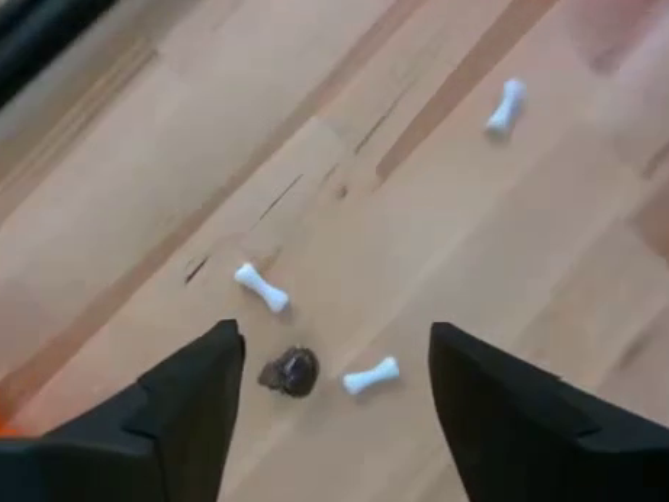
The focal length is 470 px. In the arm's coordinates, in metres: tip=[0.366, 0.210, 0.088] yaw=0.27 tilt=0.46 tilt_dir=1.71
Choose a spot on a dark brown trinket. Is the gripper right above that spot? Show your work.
Dark brown trinket: pixel (292, 372)
Spot straight below the gripper: (308, 333)
Gap right in the image ≈ -0.007 m
Gap up in the image ≈ -0.016 m
Image right, in the arm's axes = (cos(yaw), sin(yaw)) = (cos(0.27), sin(0.27)) = (0.964, 0.267)
Image up, in the arm's axes = (-sin(yaw), cos(yaw)) = (-0.267, 0.964)
Move = gap right · image right + gap up · image up = -0.007 · (0.964, 0.267) + (-0.016) · (-0.267, 0.964) = (-0.002, -0.017) m
Target = tip + move = (0.366, 0.210) + (-0.002, -0.017) = (0.364, 0.193) m
Length of the move = √((-0.002)² + (-0.017)²) = 0.017 m
Lined up (within 0.02 m)? 0.017 < 0.02, so yes
